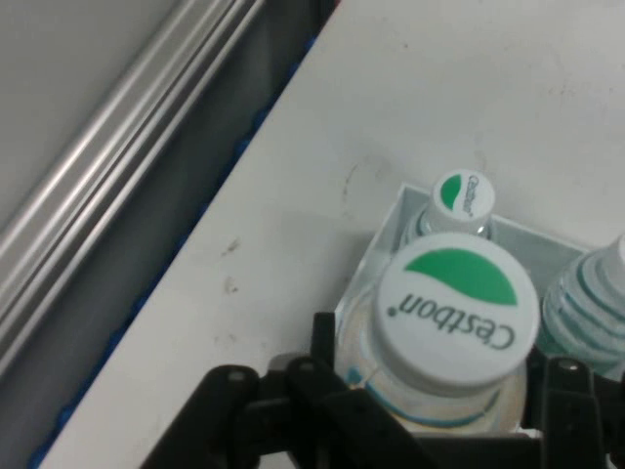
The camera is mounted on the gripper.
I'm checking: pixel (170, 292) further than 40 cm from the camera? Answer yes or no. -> Yes
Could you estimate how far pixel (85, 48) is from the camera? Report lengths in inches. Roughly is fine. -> 23 in
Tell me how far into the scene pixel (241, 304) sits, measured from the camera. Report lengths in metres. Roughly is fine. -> 0.49 m
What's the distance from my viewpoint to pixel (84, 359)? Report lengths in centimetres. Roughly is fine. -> 66 cm
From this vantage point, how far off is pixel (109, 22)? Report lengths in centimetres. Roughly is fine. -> 60 cm
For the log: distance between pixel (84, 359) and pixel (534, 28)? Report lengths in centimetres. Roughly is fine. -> 58 cm
